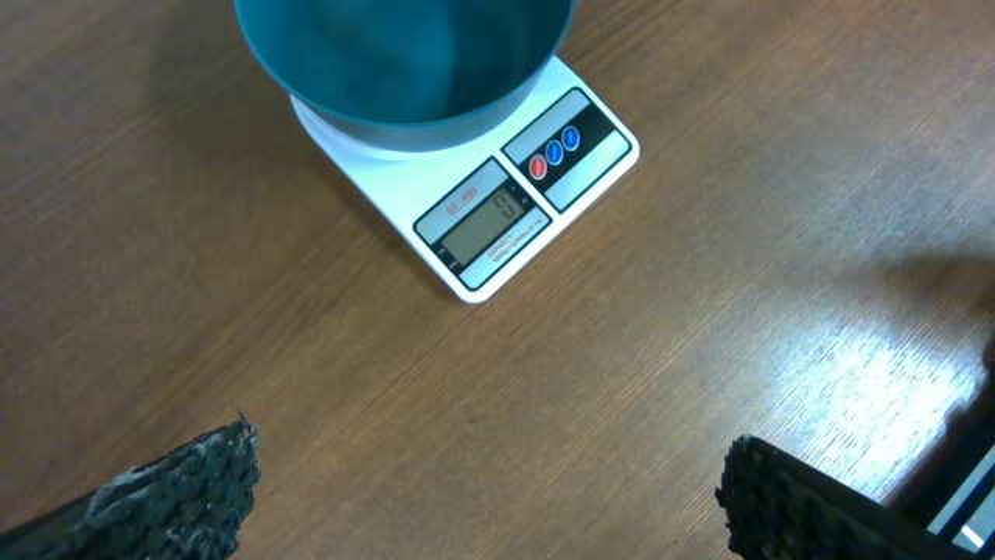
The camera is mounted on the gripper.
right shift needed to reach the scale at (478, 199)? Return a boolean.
False
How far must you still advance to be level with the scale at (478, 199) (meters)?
0.229 meters.
